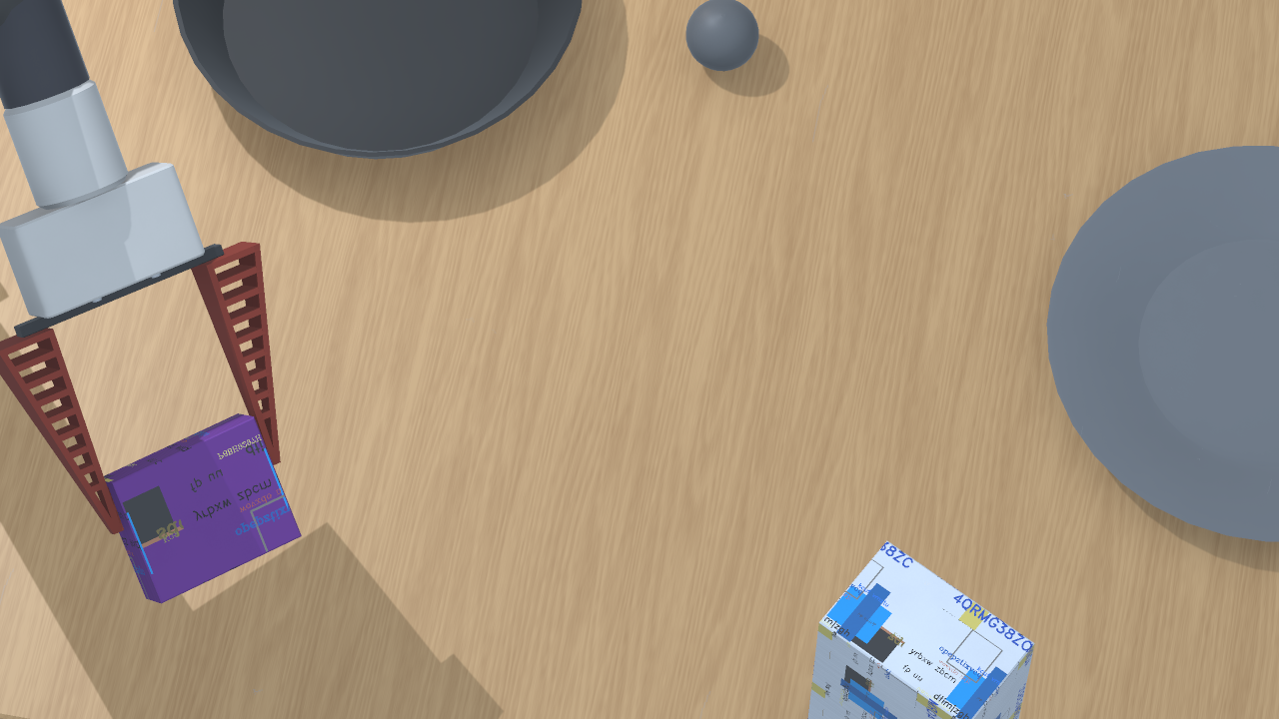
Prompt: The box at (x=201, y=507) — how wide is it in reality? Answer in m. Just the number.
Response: 0.09

